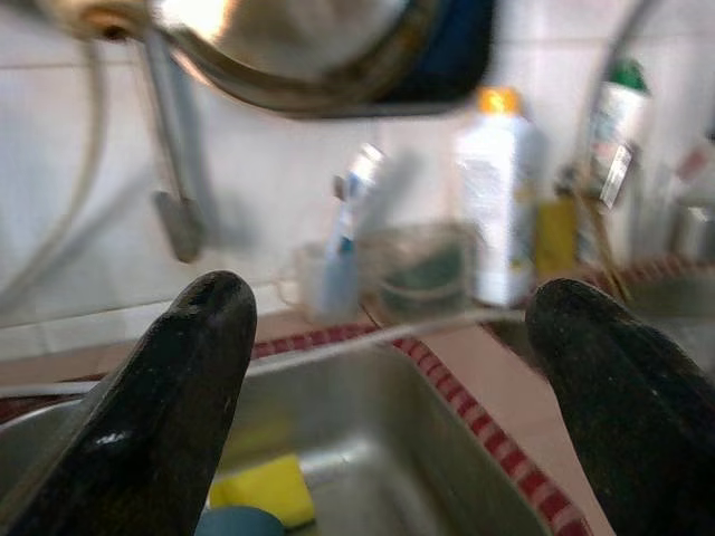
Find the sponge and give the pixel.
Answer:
[259,488]

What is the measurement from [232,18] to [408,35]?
0.153 m

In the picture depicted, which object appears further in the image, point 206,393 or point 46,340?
point 46,340

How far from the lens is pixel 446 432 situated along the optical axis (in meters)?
0.376

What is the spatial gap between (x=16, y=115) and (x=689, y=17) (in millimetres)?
764

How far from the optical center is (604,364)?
74 millimetres

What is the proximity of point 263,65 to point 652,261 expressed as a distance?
544 millimetres

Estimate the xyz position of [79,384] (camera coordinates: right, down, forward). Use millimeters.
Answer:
(-257, 108, 409)

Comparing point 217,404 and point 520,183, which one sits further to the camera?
point 520,183

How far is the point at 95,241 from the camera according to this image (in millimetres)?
450

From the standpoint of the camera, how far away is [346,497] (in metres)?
0.462

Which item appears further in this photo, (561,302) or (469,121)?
(469,121)

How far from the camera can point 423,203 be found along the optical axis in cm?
54.5

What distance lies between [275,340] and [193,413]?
16.35 inches

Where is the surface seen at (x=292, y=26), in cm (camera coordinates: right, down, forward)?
(-5.8, -20.2, 37.7)

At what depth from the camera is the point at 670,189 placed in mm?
595

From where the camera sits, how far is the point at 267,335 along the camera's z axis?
0.485m

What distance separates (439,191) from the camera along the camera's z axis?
1.792ft
